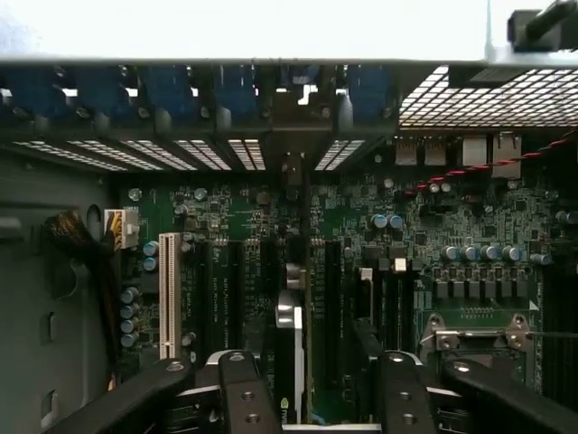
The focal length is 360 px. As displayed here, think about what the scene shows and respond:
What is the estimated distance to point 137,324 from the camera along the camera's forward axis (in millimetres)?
225

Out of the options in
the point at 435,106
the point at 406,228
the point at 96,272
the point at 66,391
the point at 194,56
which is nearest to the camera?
the point at 194,56

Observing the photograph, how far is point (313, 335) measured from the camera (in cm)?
22.6

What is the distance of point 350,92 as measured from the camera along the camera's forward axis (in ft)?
0.356

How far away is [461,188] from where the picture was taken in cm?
22.9

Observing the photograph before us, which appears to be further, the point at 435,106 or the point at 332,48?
the point at 435,106

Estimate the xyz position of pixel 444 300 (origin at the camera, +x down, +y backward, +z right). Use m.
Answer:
(0.051, -0.230, 0.102)

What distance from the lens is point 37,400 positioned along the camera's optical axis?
16.1 cm

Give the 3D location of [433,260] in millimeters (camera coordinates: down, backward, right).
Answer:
(25, -230, 94)

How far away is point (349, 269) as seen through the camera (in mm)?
229

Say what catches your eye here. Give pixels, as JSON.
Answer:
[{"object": "thin flat gpu", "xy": [291, 363]}]

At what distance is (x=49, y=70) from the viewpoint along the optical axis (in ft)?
0.341

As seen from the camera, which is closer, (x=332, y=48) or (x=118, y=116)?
(x=332, y=48)

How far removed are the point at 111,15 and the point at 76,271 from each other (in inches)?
5.62

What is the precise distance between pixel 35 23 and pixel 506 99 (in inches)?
6.47

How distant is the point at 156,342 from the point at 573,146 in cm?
28.4

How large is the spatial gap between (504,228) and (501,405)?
0.583 ft

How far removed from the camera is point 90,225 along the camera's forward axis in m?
0.208
